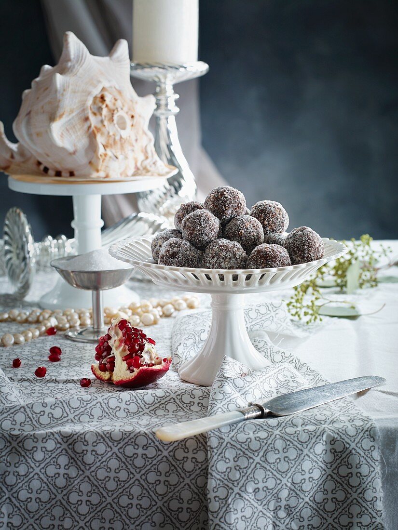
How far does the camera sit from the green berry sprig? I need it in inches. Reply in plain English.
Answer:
Estimated at 43.1in.
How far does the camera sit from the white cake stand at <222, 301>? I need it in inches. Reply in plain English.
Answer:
Estimated at 31.9in.
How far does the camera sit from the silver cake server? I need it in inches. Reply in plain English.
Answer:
Estimated at 28.0in.
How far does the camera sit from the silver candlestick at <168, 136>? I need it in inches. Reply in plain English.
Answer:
Estimated at 48.1in.
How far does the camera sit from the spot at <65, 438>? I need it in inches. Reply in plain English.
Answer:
Estimated at 27.9in.
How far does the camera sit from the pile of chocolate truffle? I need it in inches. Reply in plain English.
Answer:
Estimated at 31.1in.
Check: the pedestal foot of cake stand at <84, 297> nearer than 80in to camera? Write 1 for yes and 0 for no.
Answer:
1
